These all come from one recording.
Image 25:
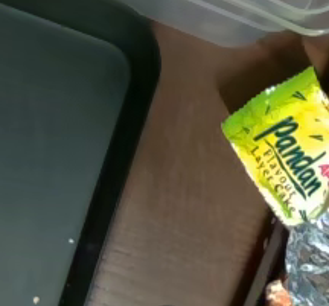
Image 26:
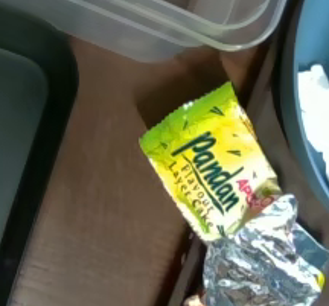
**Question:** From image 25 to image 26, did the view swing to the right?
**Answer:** yes

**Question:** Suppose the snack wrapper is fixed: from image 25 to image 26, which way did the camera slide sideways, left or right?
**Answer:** right

